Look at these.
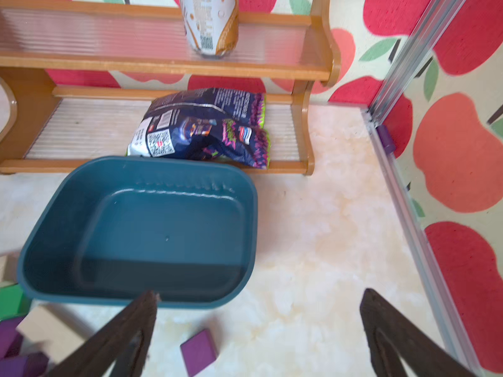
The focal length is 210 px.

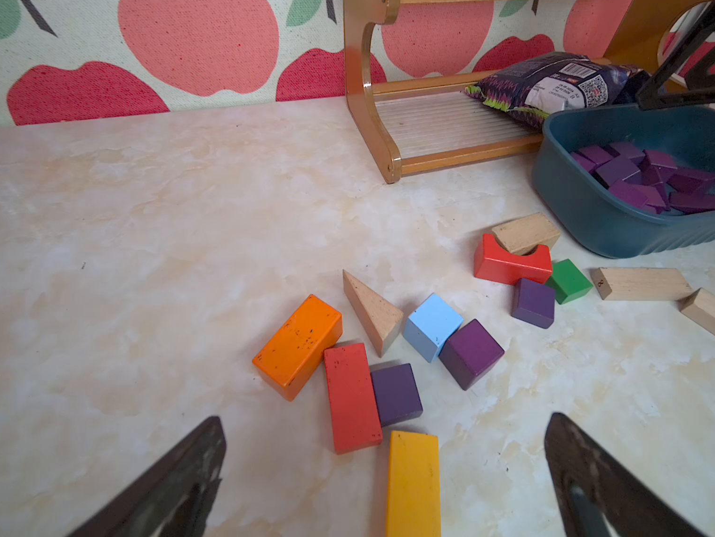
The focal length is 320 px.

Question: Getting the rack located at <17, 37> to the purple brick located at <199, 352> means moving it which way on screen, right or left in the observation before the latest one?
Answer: Right.

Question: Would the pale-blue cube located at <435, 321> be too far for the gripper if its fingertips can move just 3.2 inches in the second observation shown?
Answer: Yes.

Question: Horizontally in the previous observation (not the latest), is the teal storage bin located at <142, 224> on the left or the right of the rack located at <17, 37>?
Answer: Right.

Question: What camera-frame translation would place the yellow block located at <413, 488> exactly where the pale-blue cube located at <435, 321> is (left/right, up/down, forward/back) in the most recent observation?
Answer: Right by 0.8 inches, up by 3.0 inches and forward by 1.9 inches.

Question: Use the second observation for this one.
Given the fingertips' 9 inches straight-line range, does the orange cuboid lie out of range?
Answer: No.

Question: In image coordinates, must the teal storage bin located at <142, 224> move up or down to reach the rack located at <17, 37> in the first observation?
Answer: Up.

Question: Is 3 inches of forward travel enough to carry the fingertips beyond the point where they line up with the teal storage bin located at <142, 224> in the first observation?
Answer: No.

